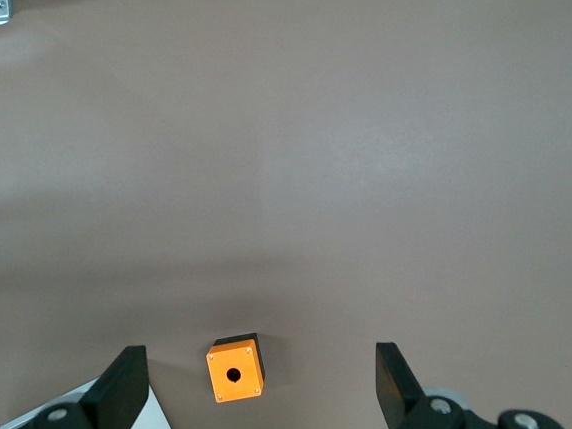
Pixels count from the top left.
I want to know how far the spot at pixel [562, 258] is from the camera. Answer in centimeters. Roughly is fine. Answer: around 61 cm
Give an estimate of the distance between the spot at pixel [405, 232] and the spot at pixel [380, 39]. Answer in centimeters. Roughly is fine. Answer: around 31 cm
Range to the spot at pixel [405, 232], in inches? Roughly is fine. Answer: around 25 in
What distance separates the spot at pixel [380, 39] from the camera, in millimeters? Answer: around 614 mm
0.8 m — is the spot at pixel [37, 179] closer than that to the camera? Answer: yep
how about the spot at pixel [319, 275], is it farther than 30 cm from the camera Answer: yep
